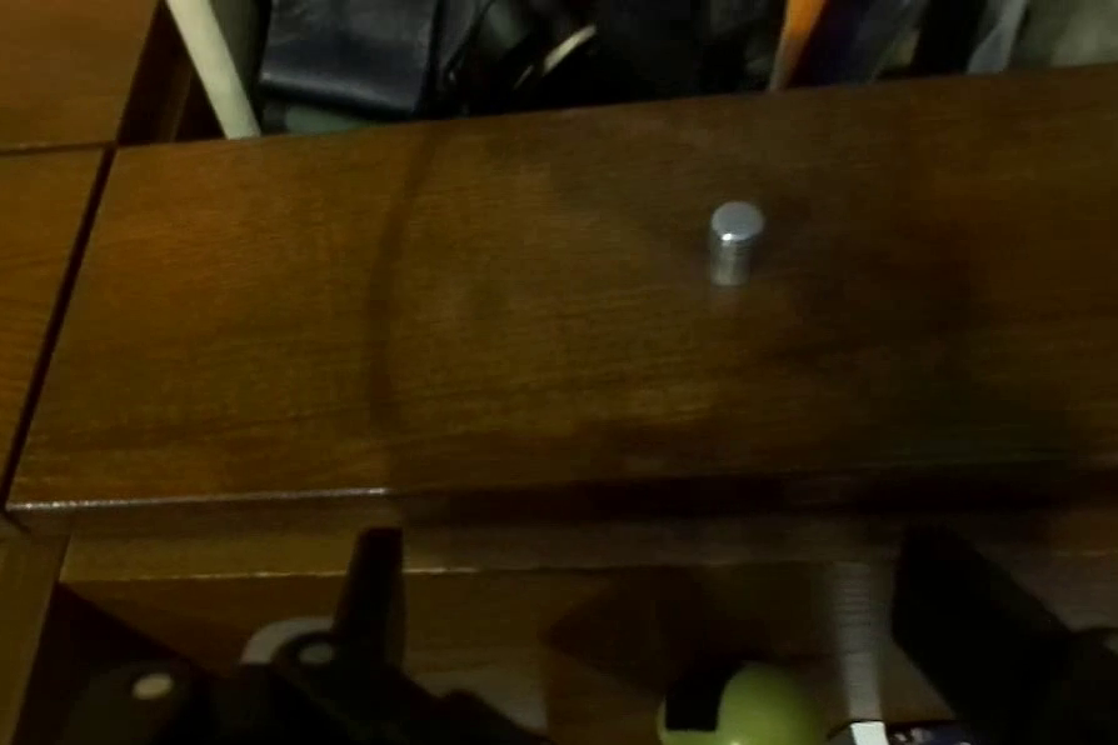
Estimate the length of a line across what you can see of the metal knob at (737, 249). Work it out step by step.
Actual size ≈ 1.9 cm
Endpoints: (737, 201), (737, 285)
Size in pixels = 285 − 201 = 84 px
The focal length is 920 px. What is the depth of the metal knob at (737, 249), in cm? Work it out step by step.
Distance = focal length × actual size ÷ size in pixels = 920 × 1.9 ÷ 84 = 20.8 cm
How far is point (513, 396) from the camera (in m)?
0.216
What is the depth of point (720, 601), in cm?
22.8
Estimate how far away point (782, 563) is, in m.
0.209
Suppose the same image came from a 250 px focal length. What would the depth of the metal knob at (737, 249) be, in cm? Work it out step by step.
Distance = focal length × actual size ÷ size in pixels = 250 × 1.9 ÷ 84 = 5.7 cm
